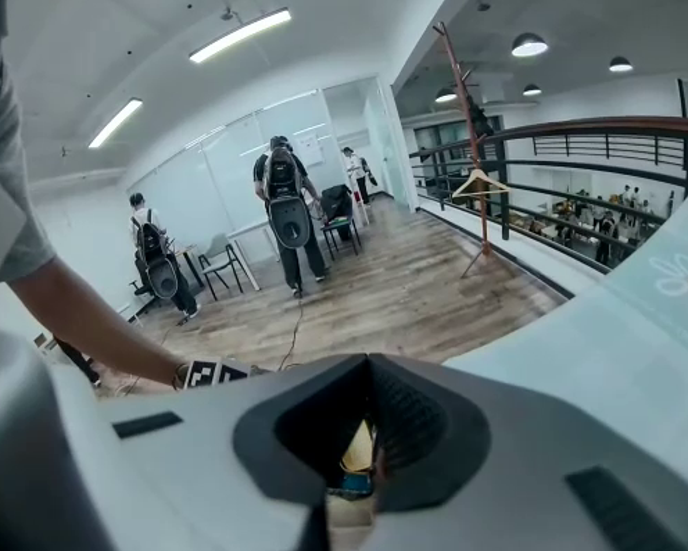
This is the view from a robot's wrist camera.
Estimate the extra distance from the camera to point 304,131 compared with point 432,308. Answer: 4.6 feet
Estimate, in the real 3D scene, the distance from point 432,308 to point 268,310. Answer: 4.9 feet
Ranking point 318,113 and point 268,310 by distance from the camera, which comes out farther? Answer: point 318,113
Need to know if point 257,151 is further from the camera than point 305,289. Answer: yes
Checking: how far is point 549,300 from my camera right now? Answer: 3.0 feet
